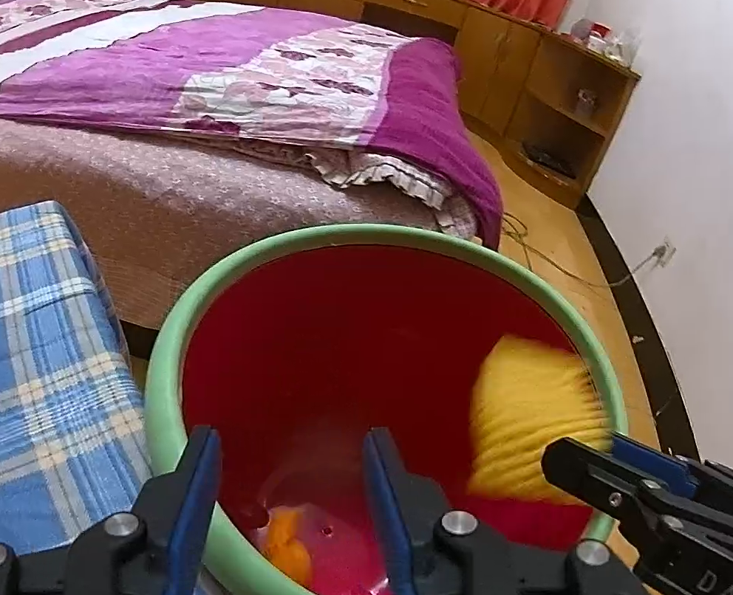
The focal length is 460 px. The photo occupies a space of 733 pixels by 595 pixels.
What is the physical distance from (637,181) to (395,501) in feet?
6.586

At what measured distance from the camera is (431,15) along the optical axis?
2.367 meters

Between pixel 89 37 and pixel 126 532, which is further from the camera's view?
pixel 89 37

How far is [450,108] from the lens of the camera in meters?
0.838

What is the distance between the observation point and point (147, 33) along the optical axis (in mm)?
1049

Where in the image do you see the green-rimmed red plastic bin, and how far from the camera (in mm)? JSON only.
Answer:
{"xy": [228, 306], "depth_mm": 231}

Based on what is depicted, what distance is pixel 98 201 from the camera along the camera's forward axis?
0.559 m

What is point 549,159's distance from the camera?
7.486 feet

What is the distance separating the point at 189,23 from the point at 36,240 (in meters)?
1.325

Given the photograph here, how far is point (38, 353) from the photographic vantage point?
0.185m

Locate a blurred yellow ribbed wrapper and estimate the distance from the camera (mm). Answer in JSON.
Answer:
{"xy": [524, 416], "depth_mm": 192}

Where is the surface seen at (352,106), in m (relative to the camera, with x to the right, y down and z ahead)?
(-0.014, -0.270, 0.604)

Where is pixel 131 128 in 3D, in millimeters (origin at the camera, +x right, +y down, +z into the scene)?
(-342, -260, 580)

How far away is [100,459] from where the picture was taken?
6.28 inches

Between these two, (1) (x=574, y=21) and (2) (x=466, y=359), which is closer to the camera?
(2) (x=466, y=359)

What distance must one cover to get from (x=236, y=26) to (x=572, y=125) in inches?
70.67

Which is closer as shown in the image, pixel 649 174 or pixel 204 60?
pixel 204 60

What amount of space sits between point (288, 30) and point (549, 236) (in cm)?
129.9

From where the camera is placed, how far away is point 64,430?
16.2cm
